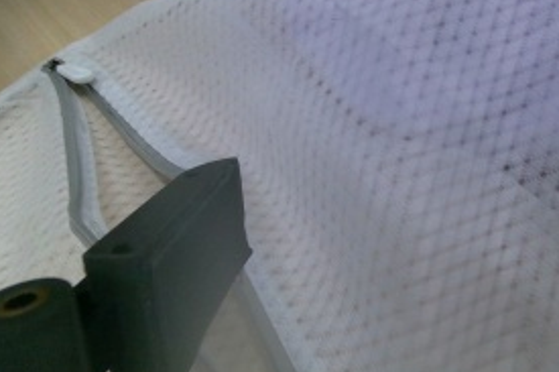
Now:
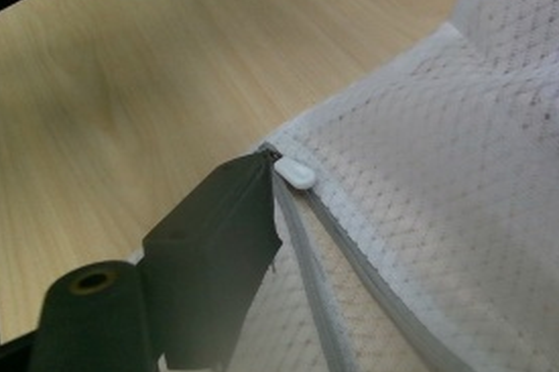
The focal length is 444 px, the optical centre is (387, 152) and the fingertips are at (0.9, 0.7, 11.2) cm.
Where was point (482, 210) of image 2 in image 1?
[228, 89]
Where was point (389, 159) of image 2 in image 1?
[161, 62]
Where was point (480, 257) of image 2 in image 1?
[223, 119]
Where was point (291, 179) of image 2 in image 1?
[69, 76]
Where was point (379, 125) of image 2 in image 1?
[153, 39]
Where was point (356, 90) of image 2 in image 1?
[136, 17]
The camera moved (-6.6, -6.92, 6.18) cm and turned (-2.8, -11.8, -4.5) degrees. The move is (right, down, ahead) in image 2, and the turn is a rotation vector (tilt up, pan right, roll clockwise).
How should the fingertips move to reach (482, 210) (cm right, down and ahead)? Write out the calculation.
Same point in image 1: (228, 89)
Lens distortion: small
Without the rotation = (228, 89) rotated by (2.8, 11.8, 4.5) degrees = (330, 62)
Shift in x = 330 - 482 = -152 px
Pixels from centre = 330 - 387 = -57 px
Depth = (focal length * move right - pixels from centre * move ahead) / shift = (444 * (-6.6) - (-57) * 6.18) / (-152) = (-2930.4 - (-352.26)) / (-152) = -2578.14 / (-152) = 17.0 cm
Right of the camera = (x - centre x) * depth / focal length = (482 - 387) * 17.0 / 444 = 3.6 cm
Down from the camera = (y - centre y) * depth / focal length = (210 - 152) * 17.0 / 444 = 2.2 cm
Offset = (right, down, depth) - fingertips = (3.6, 2.2, 17.0) - (0.9, 0.7, 11.2) = (2.7, 1.5, 5.8) cm
Between the fingers? no
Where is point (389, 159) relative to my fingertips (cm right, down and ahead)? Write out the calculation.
Same point in image 1: (161, 62)
Lens distortion: small
Without the rotation = (161, 62) rotated by (2.8, 11.8, 4.5) degrees = (272, 34)
Shift in y = 34 - 159 = -125 px
Pixels from centre = 34 - 152 = -118 px
Depth = (focal length * move down - pixels from centre * move ahead) / shift = (444 * (-6.92) - (-118) * 6.18) / (-125) = (-3072.48 - (-729.24)) / (-125) = -2343.24 / (-125) = 18.7 cm
Right of the camera = (x - centre x) * depth / focal length = (389 - 387) * 18.7 / 444 = 0.1 cm
Down from the camera = (y - centre y) * depth / focal length = (159 - 152) * 18.7 / 444 = 0.3 cm
Offset = (right, down, depth) - fingertips = (0.1, 0.3, 18.7) - (0.9, 0.7, 11.2) = (-0.8, -0.4, 7.5) cm
Between the fingers? no
